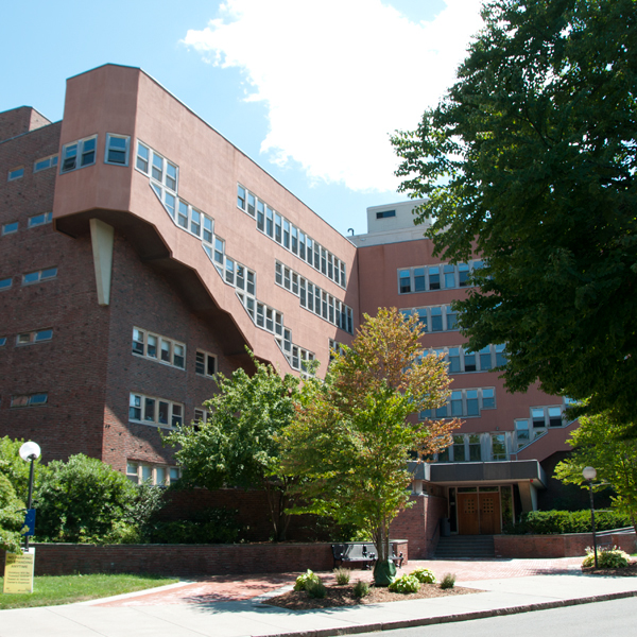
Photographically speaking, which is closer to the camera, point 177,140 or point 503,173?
point 503,173

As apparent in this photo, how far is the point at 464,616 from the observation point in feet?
41.8

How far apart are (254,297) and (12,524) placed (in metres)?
17.9

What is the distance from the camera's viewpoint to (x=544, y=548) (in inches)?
1045

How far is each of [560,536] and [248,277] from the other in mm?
18027

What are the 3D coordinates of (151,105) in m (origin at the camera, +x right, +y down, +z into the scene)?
(-6.96, -8.85, 27.45)

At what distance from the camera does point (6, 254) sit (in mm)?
28250

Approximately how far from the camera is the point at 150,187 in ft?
86.2

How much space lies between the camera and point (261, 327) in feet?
106

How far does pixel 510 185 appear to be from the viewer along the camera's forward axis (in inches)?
410

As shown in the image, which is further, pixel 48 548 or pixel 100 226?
pixel 100 226

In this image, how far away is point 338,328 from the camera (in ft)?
137

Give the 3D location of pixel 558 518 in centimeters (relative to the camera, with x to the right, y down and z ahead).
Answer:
(1000, 832, 2745)

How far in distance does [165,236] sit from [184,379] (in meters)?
6.38

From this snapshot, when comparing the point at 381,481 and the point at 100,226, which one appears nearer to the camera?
the point at 381,481

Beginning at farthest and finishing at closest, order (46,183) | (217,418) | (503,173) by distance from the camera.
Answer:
(46,183), (217,418), (503,173)

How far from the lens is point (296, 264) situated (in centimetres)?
3744

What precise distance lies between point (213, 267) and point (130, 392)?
6.73m

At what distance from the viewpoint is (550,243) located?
11.0 m

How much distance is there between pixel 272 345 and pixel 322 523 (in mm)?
10075

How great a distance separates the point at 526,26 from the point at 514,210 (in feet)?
13.6

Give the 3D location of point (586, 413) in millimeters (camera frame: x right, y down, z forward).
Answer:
(5134, 1820, 12641)

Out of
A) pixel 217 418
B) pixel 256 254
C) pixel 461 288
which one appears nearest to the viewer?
pixel 217 418
